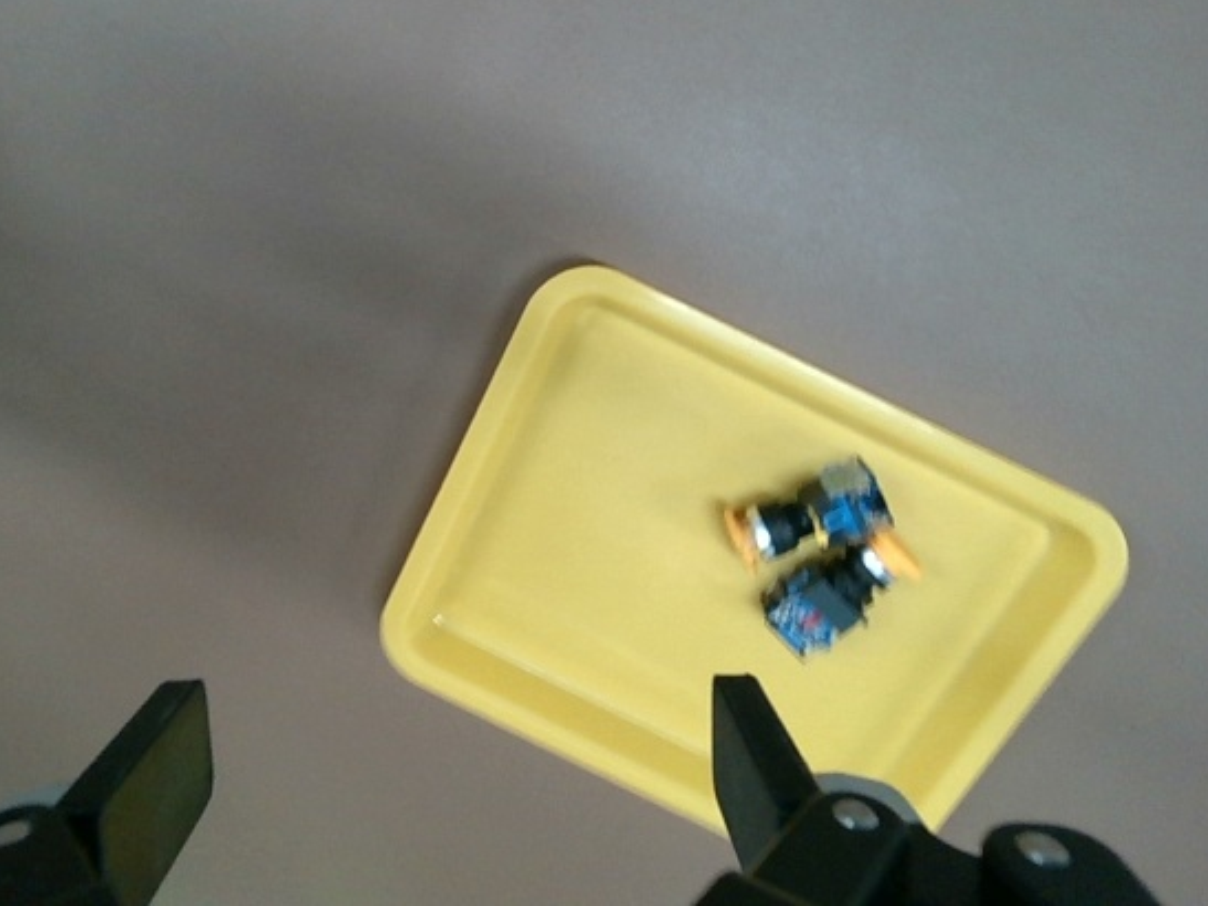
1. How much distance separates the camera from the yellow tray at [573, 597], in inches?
19.7
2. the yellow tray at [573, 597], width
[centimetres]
33.5
